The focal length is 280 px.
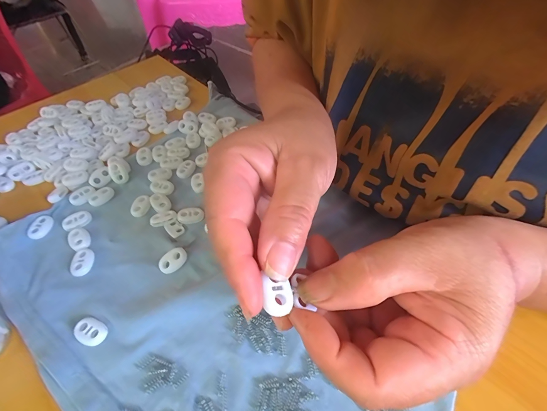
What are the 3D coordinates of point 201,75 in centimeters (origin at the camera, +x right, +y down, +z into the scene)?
(-17.9, -32.1, 67.9)

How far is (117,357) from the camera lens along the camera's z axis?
0.178 meters

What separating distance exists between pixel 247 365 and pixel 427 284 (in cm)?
12.1

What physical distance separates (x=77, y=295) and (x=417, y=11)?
0.978 ft

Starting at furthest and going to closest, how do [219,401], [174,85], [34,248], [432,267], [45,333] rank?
[174,85] → [34,248] → [45,333] → [219,401] → [432,267]

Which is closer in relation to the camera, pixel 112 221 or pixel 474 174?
pixel 474 174

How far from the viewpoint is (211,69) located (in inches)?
26.87

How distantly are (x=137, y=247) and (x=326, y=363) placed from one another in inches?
7.13

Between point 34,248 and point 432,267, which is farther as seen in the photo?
point 34,248

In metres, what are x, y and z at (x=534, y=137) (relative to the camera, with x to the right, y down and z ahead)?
(0.137, -0.036, 0.144)

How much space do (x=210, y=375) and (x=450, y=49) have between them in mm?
247

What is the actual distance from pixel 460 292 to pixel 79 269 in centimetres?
24.6

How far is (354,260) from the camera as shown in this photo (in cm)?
11.9

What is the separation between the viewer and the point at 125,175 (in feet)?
0.873

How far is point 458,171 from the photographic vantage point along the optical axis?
0.552 ft

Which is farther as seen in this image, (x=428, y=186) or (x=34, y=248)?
(x=34, y=248)

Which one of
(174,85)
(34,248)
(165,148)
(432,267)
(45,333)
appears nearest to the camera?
(432,267)

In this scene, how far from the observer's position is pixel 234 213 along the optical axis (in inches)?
4.77

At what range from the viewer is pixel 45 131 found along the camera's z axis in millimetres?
311

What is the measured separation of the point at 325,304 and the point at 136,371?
0.136 metres

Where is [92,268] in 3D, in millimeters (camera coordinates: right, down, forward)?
(-141, 49, 215)

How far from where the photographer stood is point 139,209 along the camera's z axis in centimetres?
24.1

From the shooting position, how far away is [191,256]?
21.5cm
